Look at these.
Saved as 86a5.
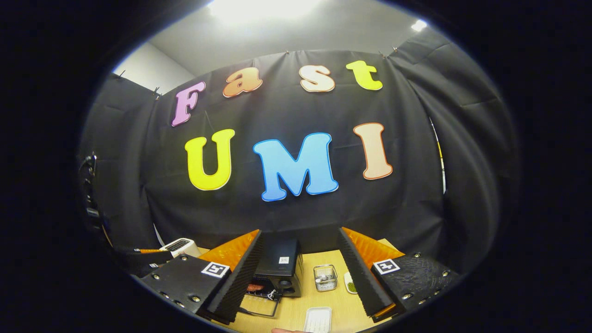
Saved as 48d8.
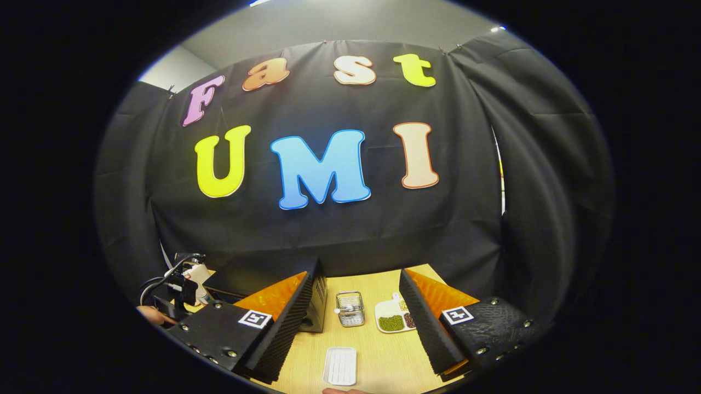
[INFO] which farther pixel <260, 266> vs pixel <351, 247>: Pixel <351, 247>
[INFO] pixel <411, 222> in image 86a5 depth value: 59.4 centimetres
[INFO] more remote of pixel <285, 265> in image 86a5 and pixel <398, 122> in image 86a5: Pixel <398, 122> in image 86a5
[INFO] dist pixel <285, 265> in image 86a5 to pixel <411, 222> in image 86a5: 72.0 centimetres
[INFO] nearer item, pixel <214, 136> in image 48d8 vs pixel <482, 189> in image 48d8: Pixel <214, 136> in image 48d8
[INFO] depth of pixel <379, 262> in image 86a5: 6.6 centimetres
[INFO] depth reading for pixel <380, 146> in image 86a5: 65.0 centimetres
